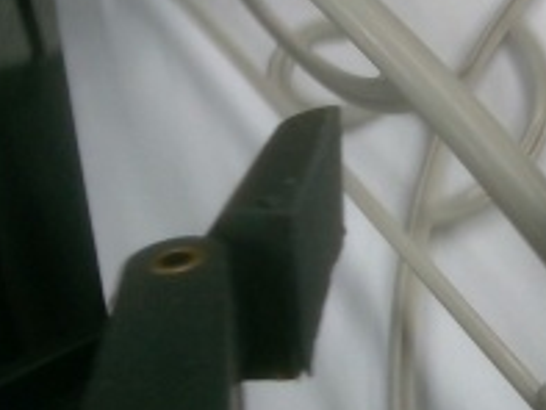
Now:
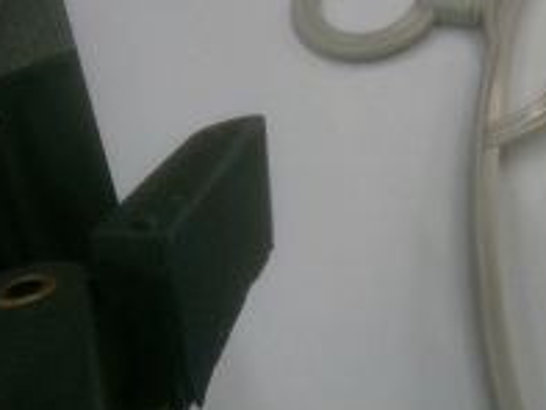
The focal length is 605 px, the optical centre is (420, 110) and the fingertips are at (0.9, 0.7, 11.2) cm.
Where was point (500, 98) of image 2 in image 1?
[437, 183]
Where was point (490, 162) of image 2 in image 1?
[422, 238]
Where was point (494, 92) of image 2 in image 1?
[434, 177]
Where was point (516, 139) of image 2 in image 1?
[447, 222]
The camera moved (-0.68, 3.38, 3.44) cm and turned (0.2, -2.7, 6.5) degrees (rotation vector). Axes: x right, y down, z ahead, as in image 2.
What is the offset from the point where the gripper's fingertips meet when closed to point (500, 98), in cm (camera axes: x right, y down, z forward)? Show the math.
Match in image 1: (437, 183)
Lens distortion: small
With the camera's turn undone = (437, 183) rotated by (-0.2, 2.7, -6.5) degrees = (474, 181)
Parallax in y = 181 - 98 = 83 px
Pixels from centre = 181 - 110 = 71 px
Depth = (focal length × move down - pixels from centre × move ahead) / parallax = (605 × 3.38 - 71 × 3.44) / 83 = (2044.9 - 244.24) / 83 = 1800.66 / 83 = 21.7 cm
Right of the camera = (x - centre x) × depth / focal length = (500 - 420) × 21.7 / 605 = 2.9 cm
Down from the camera = (y - centre y) × depth / focal length = (98 - 110) × 21.7 / 605 = -0.4 cm
From the fingertips = (right, down, depth) - fingertips = (2.9, -0.4, 21.7) - (0.9, 0.7, 11.2) = (2.0, -1.1, 10.5) cm
Between the fingers? no
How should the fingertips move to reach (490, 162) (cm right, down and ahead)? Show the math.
Match in image 1: (422, 238)
Lens distortion: small
With the camera's turn undone = (422, 238) rotated by (-0.2, 2.7, -6.5) degrees = (465, 238)
Parallax in y = 238 - 162 = 76 px
Pixels from centre = 238 - 110 = 128 px
Depth = (focal length × move down - pixels from centre × move ahead) / parallax = (605 × 3.38 - 128 × 3.44) / 76 = (2044.9 - 440.32) / 76 = 1604.58 / 76 = 21.1 cm
Right of the camera = (x - centre x) × depth / focal length = (490 - 420) × 21.1 / 605 = 2.4 cm
Down from the camera = (y - centre y) × depth / focal length = (162 - 110) × 21.1 / 605 = 1.8 cm
From the fingertips = (right, down, depth) - fingertips = (2.4, 1.8, 21.1) - (0.9, 0.7, 11.2) = (1.5, 1.1, 9.9) cm
Between the fingers? no
